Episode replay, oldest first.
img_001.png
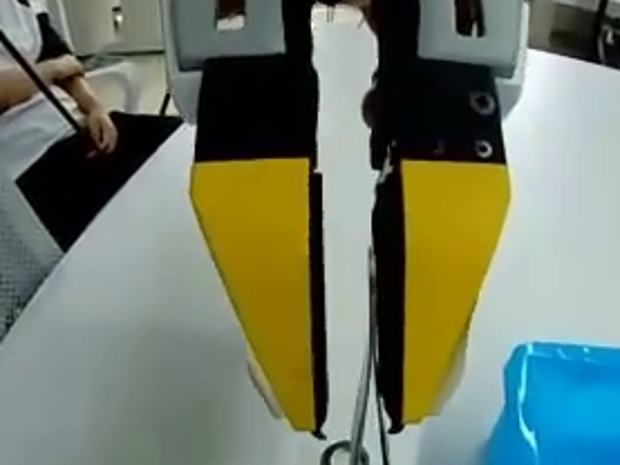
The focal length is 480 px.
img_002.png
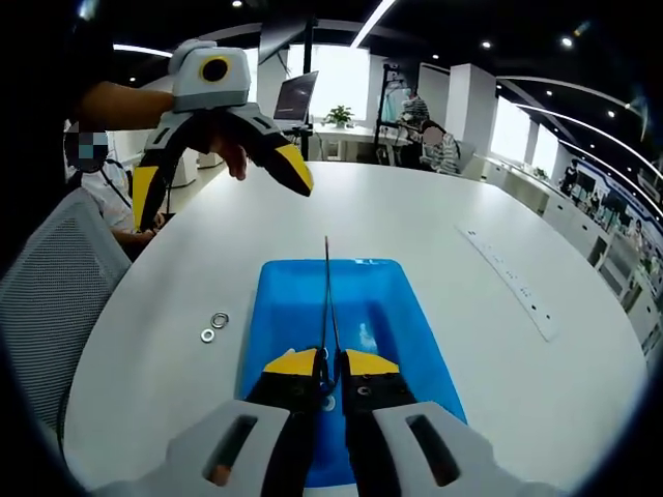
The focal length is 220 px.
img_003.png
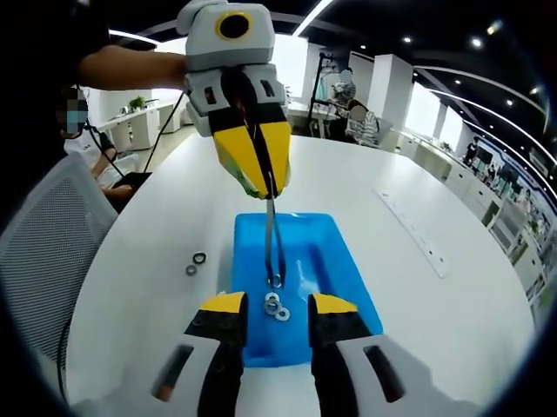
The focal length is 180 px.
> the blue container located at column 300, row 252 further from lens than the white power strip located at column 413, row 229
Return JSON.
{"answer": false}
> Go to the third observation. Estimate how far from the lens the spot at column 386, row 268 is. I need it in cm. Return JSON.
{"answer_cm": 23.8}
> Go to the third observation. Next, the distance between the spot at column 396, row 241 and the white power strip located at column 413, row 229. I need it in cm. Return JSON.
{"answer_cm": 8.5}
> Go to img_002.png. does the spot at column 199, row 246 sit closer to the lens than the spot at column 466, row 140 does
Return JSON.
{"answer": true}
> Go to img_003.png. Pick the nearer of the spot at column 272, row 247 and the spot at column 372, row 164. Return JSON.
{"answer": "spot at column 272, row 247"}
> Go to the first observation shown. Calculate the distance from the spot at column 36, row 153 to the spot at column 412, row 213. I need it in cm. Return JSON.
{"answer_cm": 84.7}
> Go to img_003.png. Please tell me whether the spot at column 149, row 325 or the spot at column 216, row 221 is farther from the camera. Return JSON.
{"answer": "spot at column 216, row 221"}
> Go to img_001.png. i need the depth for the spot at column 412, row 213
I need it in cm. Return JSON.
{"answer_cm": 8.0}
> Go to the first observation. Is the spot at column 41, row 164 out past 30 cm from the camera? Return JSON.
{"answer": true}
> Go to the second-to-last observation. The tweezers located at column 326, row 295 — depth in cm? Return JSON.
{"answer_cm": 20.6}
